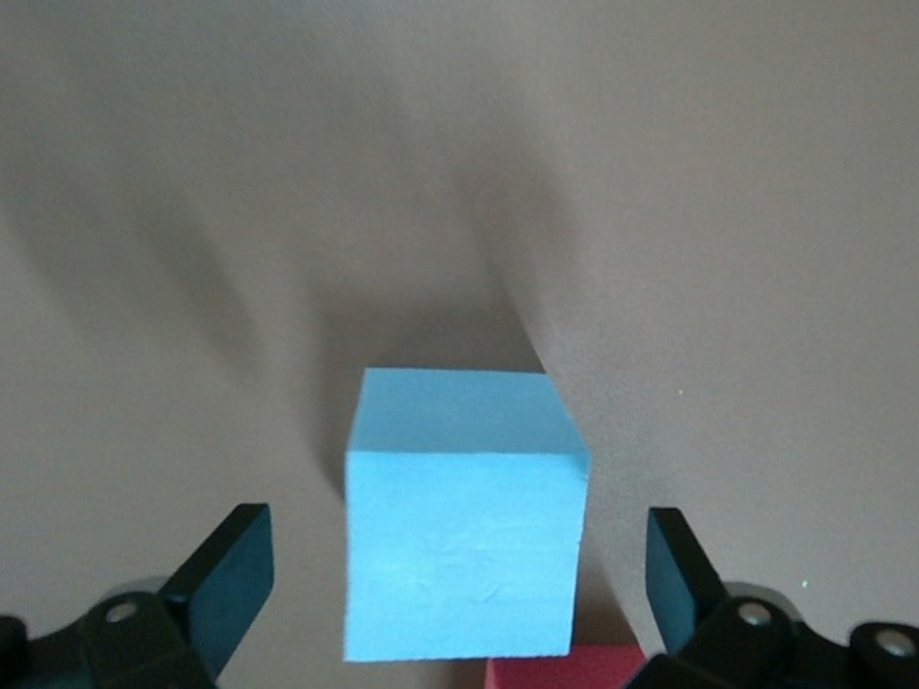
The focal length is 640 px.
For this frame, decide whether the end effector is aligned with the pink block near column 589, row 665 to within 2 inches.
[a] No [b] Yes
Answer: [a] No
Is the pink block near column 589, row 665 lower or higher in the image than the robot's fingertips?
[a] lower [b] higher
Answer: [a] lower
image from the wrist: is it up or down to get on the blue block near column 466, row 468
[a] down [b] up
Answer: [b] up
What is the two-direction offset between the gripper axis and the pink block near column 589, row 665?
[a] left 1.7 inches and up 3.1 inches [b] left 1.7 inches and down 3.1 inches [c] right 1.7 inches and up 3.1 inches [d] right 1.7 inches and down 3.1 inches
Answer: [d] right 1.7 inches and down 3.1 inches
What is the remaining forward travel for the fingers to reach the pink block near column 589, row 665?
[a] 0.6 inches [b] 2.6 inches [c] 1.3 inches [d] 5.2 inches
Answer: [b] 2.6 inches
